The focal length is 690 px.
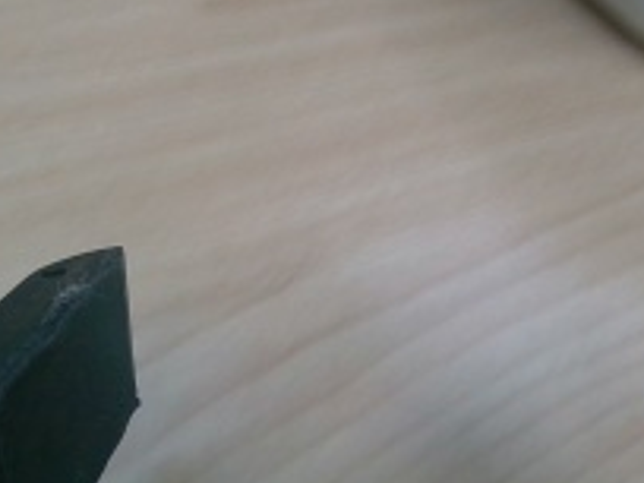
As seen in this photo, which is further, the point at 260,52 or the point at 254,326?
the point at 260,52

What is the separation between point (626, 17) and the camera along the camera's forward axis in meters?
0.187

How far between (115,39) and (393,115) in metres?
0.075

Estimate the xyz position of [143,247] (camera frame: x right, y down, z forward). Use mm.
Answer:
(-37, 1, 142)

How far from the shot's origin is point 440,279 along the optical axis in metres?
0.142

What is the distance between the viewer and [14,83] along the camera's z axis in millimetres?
169

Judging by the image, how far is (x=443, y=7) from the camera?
197 mm

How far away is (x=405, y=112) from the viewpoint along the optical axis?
171 millimetres

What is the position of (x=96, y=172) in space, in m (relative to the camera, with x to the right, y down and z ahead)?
(-0.050, -0.015, 0.154)

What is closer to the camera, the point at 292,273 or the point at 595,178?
the point at 292,273

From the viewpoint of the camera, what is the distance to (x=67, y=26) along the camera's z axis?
0.183 m

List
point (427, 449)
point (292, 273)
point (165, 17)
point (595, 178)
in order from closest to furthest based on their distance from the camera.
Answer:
point (427, 449) → point (292, 273) → point (595, 178) → point (165, 17)

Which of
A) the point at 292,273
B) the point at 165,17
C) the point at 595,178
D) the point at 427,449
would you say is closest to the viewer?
the point at 427,449

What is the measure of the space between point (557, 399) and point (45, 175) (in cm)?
11.7

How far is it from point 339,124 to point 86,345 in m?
0.099

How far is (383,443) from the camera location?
0.395 ft

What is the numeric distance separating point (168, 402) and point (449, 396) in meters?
0.052

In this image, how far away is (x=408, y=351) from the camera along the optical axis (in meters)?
0.131

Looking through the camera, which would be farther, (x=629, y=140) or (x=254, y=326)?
(x=629, y=140)

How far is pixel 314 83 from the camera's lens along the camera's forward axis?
175mm

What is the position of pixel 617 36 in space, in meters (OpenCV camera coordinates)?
(0.083, -0.058, 0.194)

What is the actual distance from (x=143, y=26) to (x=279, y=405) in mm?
113

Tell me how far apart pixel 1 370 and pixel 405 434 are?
0.247 ft
